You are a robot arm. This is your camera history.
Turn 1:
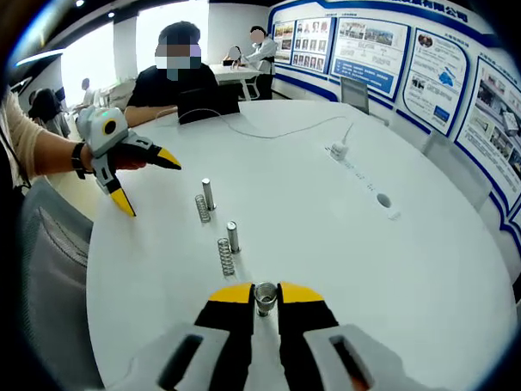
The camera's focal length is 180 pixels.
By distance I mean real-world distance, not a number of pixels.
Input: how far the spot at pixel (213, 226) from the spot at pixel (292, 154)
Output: About 10.4 inches apart.
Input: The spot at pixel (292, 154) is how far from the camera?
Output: I'd say 16.8 inches.
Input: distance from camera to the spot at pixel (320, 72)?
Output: It's about 91.2 inches away.
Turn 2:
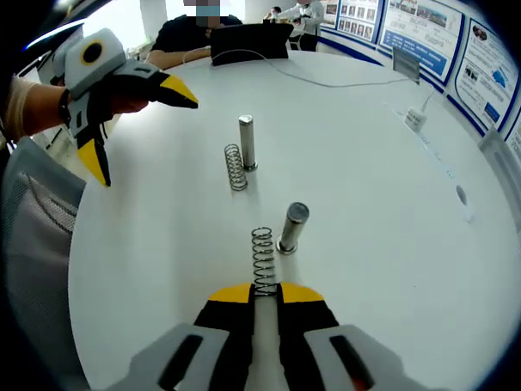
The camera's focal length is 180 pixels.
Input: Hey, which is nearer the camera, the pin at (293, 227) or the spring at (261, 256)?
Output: That would be the pin.
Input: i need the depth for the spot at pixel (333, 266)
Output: Close to 5.0 inches.
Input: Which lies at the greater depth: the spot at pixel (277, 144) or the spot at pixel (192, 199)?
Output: The spot at pixel (277, 144), by depth.
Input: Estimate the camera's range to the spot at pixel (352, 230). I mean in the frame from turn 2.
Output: About 5.6 inches from the camera.
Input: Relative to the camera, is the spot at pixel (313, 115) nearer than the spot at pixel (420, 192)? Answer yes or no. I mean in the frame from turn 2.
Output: no
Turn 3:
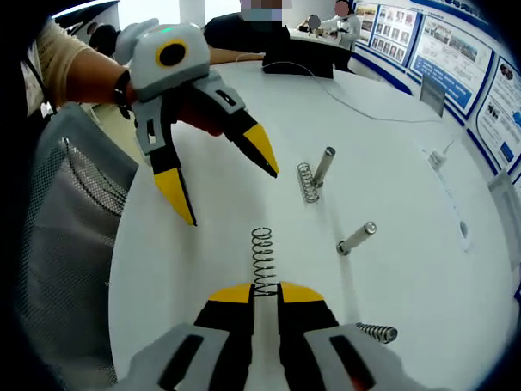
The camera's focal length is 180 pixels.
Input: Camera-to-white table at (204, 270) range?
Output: The depth is 6.3 inches.
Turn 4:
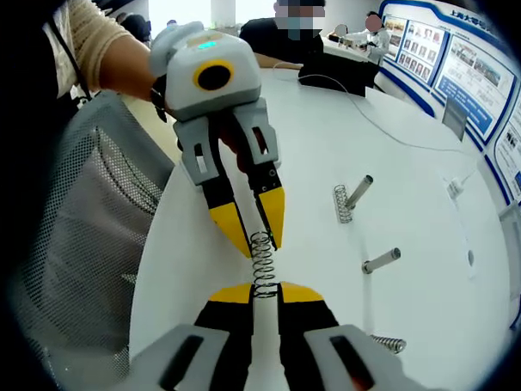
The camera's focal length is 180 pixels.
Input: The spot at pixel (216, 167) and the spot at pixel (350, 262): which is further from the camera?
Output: It would be the spot at pixel (350, 262).
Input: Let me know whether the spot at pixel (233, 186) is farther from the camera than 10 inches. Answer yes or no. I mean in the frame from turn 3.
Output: no
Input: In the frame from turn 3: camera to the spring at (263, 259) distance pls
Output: That's 6.6 inches.
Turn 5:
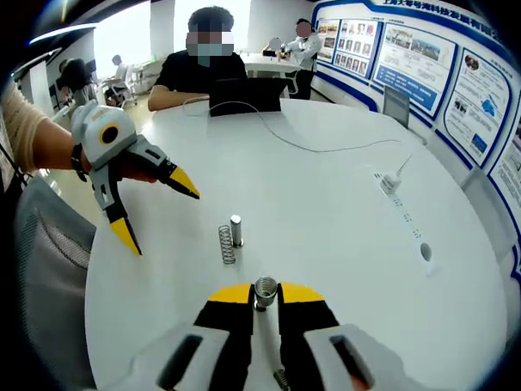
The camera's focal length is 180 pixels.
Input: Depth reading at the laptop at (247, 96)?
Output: Looks like 19.1 inches.
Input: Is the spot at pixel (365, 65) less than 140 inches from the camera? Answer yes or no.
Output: yes
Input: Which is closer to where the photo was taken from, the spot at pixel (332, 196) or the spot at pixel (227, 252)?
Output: It's the spot at pixel (227, 252).
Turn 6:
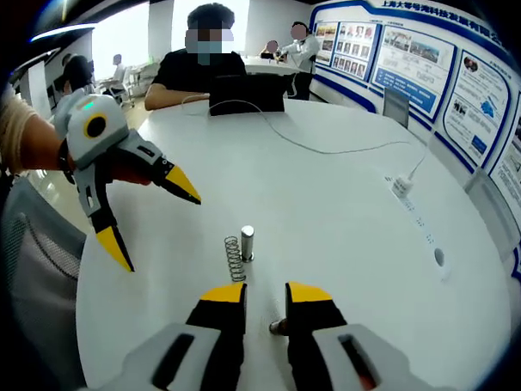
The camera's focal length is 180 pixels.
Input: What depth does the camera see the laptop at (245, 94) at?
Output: Estimated at 17.8 inches.
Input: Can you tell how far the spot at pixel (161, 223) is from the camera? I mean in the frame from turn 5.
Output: Looks like 9.5 inches.
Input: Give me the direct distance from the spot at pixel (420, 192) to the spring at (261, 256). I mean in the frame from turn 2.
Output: About 8.2 inches apart.
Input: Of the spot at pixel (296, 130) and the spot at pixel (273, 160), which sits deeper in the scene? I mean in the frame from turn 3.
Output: The spot at pixel (296, 130) is the more distant one.
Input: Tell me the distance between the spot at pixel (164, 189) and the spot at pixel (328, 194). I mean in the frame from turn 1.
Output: 12.5 inches or so.
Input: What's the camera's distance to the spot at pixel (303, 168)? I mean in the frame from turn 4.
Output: Close to 10.1 inches.
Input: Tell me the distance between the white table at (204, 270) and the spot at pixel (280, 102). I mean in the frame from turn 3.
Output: The distance is about 13.0 inches.
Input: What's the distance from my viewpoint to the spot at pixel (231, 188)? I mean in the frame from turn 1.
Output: Its depth is about 13.0 inches.
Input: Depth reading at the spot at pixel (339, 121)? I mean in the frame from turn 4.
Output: 13.5 inches from the camera.
